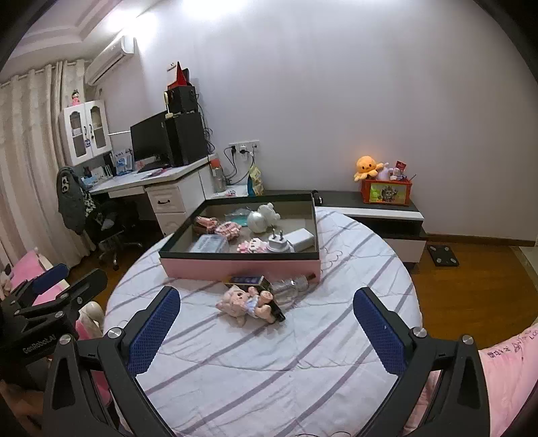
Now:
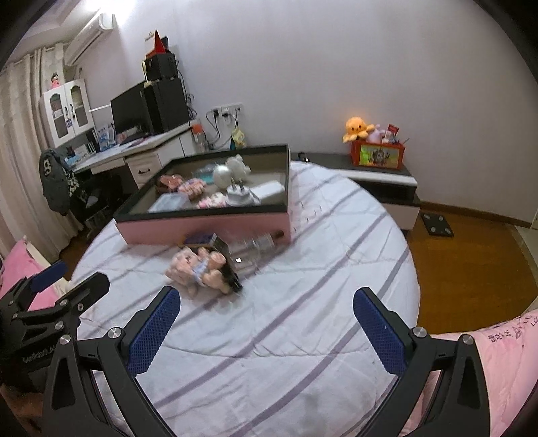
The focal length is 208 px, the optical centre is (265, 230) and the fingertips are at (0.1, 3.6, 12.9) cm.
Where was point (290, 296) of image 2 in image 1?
[322, 324]
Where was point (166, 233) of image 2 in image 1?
[211, 271]
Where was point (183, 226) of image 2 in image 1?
[227, 266]
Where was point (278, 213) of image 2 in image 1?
[312, 259]
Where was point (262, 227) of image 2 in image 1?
[299, 270]
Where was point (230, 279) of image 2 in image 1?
[276, 311]
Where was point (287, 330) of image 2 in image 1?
[322, 349]
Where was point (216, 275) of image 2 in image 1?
[266, 309]
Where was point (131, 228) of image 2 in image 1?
[175, 264]
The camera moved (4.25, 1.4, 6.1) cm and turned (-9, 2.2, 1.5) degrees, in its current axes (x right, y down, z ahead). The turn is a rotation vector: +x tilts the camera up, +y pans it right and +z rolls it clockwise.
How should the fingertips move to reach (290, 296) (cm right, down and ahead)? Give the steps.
In image 1: (322, 324)
Lens distortion: too large to triangulate
Depth by eye ≈ 20.1 cm
Right of the camera ≈ 2.5 cm
Down from the camera ≈ 6.6 cm
Offset = (right, down, depth) - fingertips = (2.5, 6.6, 20.1) - (0.1, 3.6, 12.9) = (2.4, 3.0, 7.2) cm
Between the fingers? no
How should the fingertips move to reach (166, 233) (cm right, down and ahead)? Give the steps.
In image 1: (211, 271)
Lens distortion: too large to triangulate
Depth by eye ≈ 27.6 cm
Right of the camera ≈ -14.2 cm
Down from the camera ≈ 0.4 cm
Offset = (right, down, depth) - fingertips = (-14.2, 0.4, 27.6) - (0.1, 3.6, 12.9) = (-14.3, -3.2, 14.7) cm
Between the fingers? no
